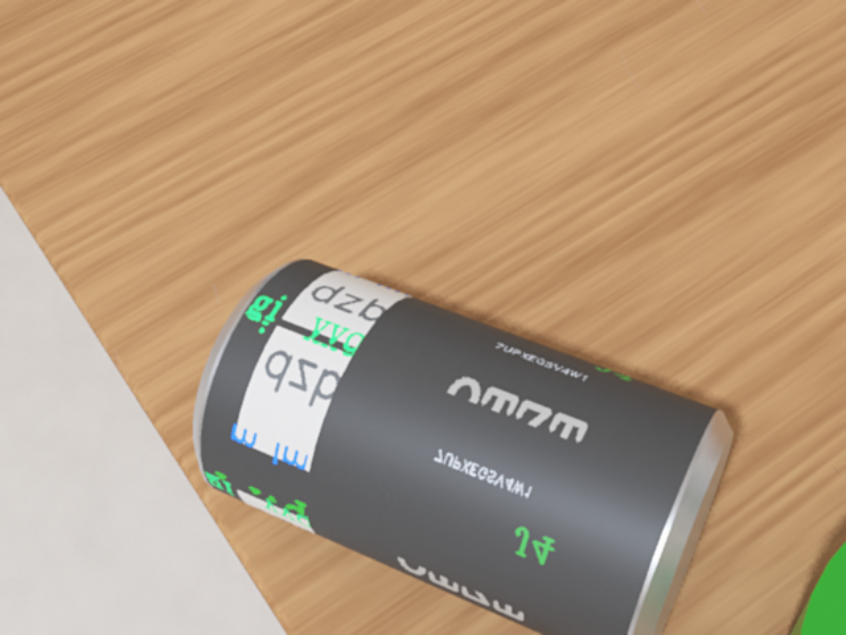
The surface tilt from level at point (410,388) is 6°.
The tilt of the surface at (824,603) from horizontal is 0°.
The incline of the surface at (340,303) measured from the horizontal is 22°.
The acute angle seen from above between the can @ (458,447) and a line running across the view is 26°.
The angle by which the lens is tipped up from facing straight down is 33°.
